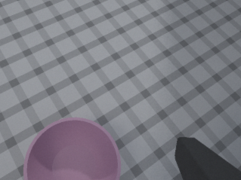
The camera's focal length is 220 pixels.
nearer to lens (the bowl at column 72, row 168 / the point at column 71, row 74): bowl at column 72, row 168
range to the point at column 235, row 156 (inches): 10
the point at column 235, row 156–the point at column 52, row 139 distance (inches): 8
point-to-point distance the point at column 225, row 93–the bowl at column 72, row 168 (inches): 8
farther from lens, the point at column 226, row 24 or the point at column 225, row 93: point at column 226, row 24
